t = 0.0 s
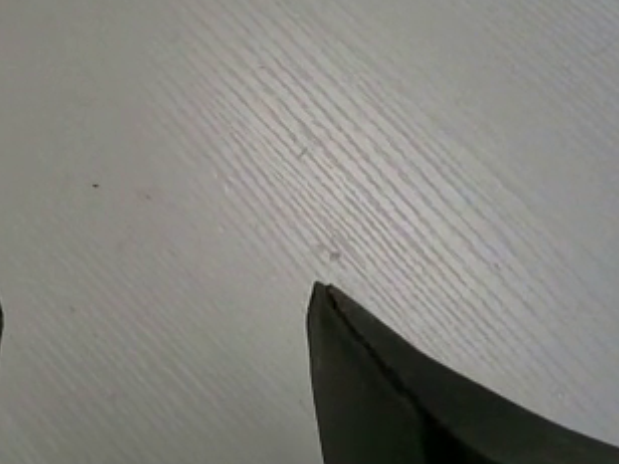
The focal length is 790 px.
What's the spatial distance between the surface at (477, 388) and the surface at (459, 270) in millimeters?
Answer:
198 millimetres.
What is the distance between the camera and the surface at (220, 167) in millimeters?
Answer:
304 millimetres.
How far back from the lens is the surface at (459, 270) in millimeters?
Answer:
297 millimetres.
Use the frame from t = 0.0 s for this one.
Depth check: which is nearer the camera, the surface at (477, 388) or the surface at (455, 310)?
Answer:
The surface at (477, 388).
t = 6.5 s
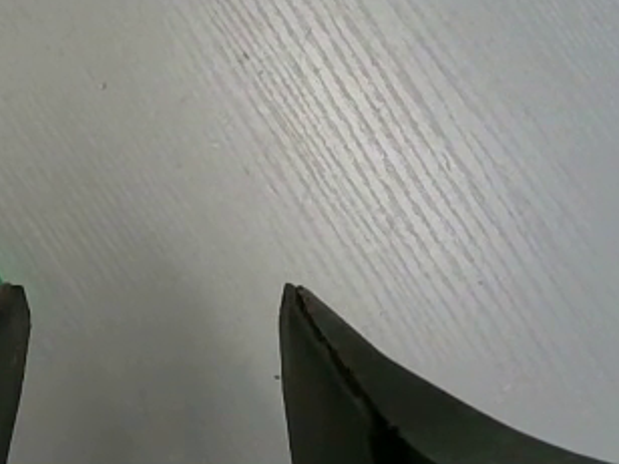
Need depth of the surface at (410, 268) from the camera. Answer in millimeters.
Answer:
293 millimetres.
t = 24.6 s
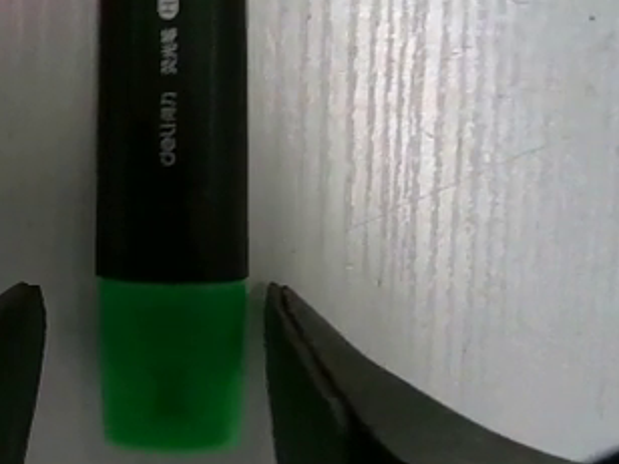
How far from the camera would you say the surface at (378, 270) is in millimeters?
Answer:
154 millimetres.
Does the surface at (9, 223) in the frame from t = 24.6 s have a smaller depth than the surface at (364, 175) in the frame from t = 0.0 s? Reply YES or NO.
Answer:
YES.
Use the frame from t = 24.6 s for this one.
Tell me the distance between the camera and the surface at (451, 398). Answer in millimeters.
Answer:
160 millimetres.
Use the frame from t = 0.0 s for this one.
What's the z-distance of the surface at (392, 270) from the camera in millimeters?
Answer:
297 millimetres.
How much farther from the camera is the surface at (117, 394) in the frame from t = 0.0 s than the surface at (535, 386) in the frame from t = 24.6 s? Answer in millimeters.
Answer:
129 millimetres.
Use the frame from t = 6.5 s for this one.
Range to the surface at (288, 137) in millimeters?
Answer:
290 millimetres.
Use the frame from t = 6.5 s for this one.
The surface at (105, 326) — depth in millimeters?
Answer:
286 millimetres.
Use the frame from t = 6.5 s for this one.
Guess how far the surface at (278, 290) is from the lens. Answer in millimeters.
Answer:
291 millimetres.
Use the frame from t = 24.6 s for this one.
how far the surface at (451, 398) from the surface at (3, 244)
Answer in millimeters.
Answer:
92 millimetres.
